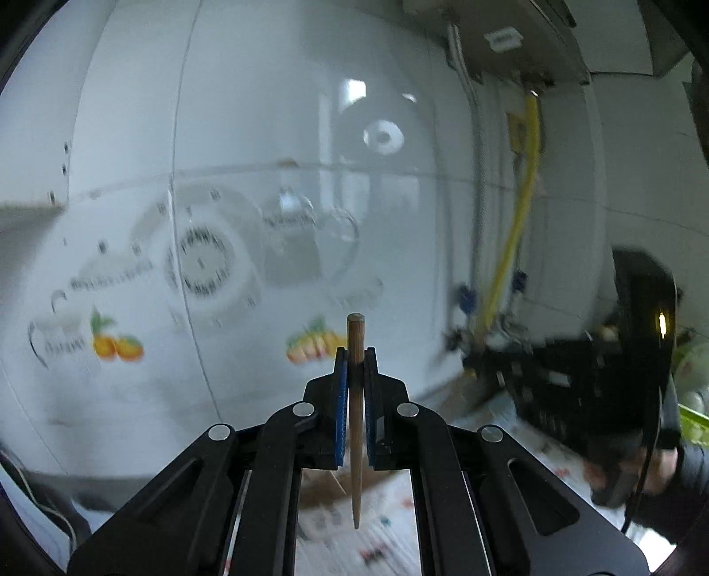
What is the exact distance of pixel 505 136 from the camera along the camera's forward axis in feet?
1.370

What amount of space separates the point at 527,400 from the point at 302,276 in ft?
0.782

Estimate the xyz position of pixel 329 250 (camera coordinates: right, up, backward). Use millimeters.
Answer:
(-30, 39, -296)

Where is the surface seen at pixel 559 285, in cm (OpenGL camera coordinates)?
(45.0, 0.2, -48.5)

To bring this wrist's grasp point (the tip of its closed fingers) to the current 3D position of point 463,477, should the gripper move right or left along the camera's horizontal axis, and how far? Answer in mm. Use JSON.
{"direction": "right", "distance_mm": 25}

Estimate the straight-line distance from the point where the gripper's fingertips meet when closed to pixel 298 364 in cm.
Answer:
20.2

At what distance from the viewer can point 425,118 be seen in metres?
0.318

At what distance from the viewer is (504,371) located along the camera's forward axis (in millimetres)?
164

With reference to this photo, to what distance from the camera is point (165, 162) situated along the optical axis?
0.615 ft

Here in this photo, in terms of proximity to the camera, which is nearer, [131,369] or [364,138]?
[131,369]

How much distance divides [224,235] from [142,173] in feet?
0.356

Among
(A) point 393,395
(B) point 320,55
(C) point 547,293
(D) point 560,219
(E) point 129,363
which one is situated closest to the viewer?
(A) point 393,395

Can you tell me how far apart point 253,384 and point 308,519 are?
0.574ft

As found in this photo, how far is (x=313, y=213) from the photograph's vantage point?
277mm

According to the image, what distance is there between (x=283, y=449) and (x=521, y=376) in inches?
6.34

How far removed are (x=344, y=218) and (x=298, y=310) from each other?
0.114 m

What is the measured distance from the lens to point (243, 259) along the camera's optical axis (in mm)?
252

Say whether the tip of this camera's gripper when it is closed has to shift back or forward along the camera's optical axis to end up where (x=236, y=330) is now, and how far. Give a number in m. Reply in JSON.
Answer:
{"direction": "forward", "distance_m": 0.133}

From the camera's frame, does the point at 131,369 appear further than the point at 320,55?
No

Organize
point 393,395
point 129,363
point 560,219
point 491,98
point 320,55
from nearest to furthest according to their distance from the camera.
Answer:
1. point 393,395
2. point 129,363
3. point 320,55
4. point 491,98
5. point 560,219

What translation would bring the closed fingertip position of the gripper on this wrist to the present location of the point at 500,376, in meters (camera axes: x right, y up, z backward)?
(0.101, -0.028, -0.034)

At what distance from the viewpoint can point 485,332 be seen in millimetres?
467

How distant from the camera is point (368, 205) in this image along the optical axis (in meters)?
0.307

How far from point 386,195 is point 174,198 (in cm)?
23.6

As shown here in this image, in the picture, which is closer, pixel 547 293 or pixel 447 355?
pixel 447 355

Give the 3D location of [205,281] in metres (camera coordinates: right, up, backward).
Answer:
(-0.146, 0.005, -0.236)

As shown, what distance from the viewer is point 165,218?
0.662 ft
